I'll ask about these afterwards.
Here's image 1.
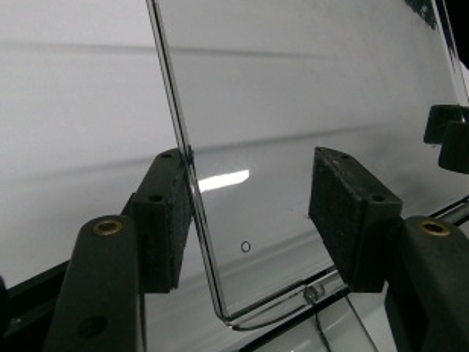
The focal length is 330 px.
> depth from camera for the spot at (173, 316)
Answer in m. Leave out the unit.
0.123
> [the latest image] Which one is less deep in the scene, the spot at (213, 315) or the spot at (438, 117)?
spot at (213, 315)
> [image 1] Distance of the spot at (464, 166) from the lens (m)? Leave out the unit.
0.154
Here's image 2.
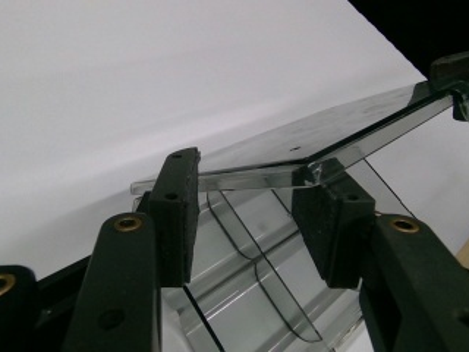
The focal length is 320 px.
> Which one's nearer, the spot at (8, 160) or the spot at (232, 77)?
spot at (8, 160)
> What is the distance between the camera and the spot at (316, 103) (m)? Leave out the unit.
0.356
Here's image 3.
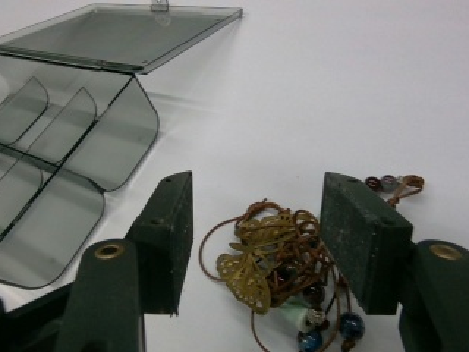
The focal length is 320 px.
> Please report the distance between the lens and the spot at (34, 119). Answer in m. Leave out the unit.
0.254
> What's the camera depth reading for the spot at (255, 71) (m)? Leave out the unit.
0.222
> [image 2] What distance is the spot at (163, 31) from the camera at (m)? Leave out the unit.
0.325
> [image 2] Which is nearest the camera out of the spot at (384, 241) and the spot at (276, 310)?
spot at (384, 241)
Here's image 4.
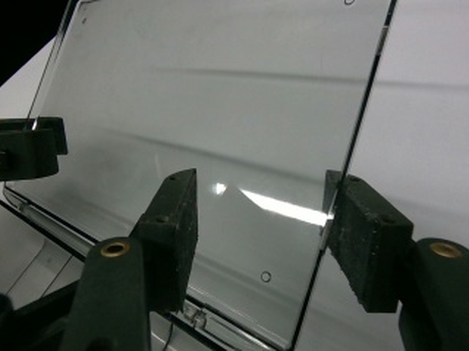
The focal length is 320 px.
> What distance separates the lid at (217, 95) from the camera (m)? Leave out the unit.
0.208
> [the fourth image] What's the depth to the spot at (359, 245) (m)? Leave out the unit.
0.075
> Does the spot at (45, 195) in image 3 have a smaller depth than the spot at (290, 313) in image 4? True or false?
false
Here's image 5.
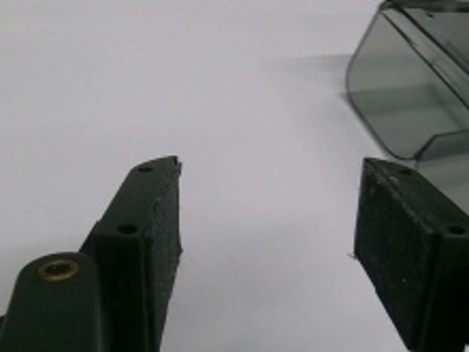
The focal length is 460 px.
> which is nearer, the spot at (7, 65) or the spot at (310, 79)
spot at (7, 65)
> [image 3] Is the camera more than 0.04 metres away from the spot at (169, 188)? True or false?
true
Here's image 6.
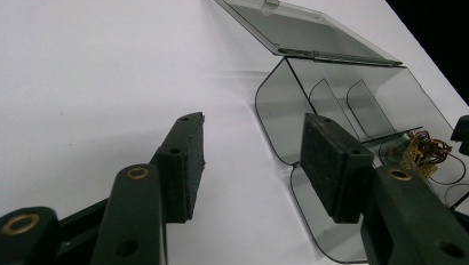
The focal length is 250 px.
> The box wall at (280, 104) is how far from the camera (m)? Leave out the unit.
0.160
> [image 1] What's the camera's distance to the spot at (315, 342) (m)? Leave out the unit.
0.141
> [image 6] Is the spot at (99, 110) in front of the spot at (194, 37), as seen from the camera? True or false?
true
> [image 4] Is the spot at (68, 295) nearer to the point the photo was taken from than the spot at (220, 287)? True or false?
true
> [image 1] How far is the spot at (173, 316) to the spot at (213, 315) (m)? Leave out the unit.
0.016
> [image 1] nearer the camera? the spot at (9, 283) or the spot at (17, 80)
spot at (9, 283)
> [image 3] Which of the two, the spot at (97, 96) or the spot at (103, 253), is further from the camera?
spot at (97, 96)
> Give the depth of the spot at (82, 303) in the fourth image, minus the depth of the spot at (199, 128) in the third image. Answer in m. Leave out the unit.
-0.154
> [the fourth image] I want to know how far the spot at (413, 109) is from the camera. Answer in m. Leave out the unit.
0.168
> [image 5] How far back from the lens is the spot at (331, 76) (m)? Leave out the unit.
0.247
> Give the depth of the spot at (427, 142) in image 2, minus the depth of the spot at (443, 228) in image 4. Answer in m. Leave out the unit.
0.266
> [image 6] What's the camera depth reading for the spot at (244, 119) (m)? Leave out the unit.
0.175
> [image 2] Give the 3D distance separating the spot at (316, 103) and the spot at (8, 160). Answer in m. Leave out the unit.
0.293
